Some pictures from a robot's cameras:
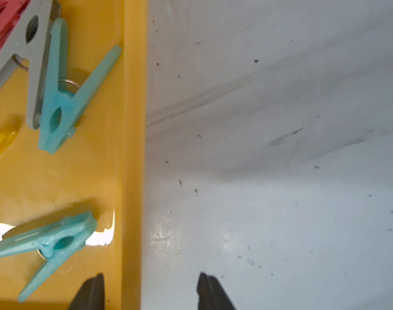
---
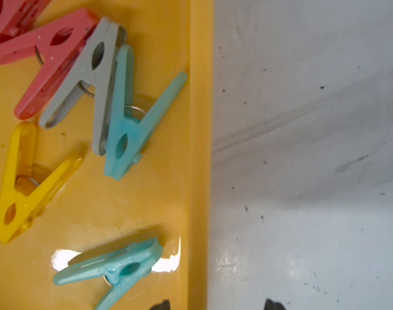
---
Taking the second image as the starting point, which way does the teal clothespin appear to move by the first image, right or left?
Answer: left
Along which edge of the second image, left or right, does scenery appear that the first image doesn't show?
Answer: left
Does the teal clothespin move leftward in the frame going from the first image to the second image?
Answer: no
